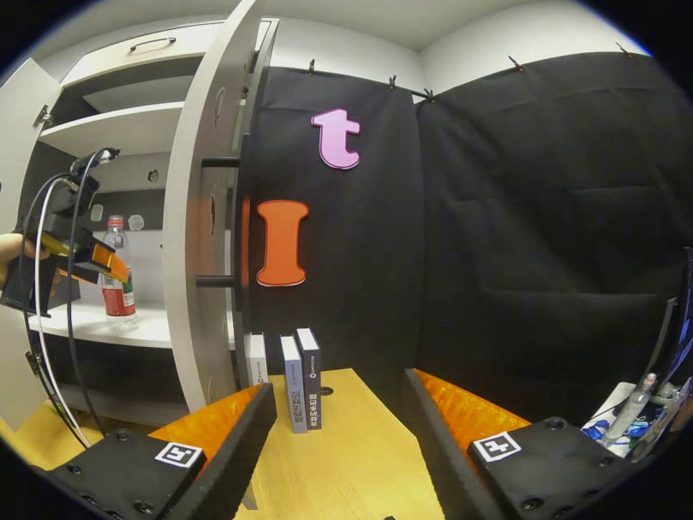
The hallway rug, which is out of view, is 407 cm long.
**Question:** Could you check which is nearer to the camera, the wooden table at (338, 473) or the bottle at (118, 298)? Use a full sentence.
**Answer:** When the wooden table at (338, 473) and the bottle at (118, 298) are compared by distance to the camera, the closer is the bottle.

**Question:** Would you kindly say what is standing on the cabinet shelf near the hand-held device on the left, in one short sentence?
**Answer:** A plastic bottle with a red label is standing on the shelf.

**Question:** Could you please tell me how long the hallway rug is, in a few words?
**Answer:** 407 cm

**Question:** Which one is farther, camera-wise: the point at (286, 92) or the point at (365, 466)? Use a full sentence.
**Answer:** Of the two, the point at (286, 92) and the point at (365, 466), the farther is the point at (286, 92).

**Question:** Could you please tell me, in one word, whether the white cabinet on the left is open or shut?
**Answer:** Open

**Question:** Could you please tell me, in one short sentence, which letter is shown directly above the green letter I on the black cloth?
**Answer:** The letter I is actually orange, and the letter above it is a t.

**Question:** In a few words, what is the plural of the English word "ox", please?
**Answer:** Oxen

